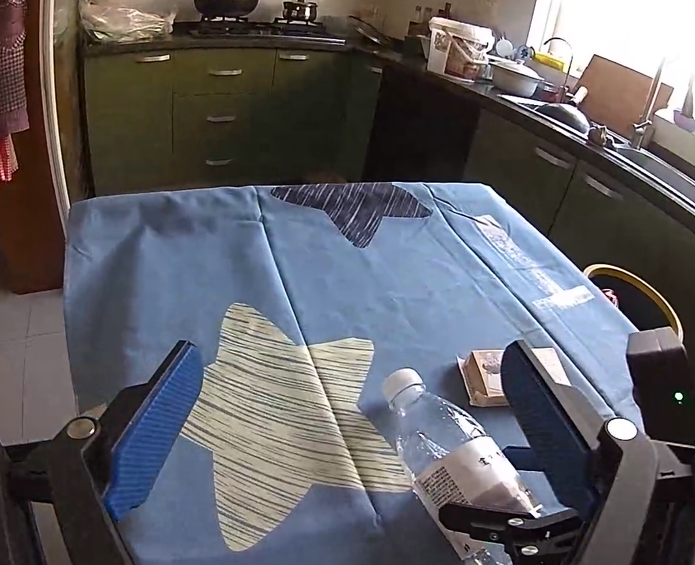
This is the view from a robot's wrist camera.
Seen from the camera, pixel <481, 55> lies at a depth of 125.0 cm.
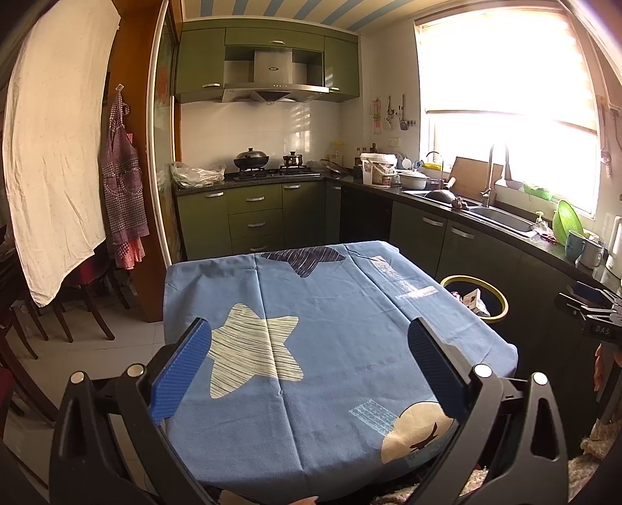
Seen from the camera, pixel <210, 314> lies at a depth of 44.9 cm.
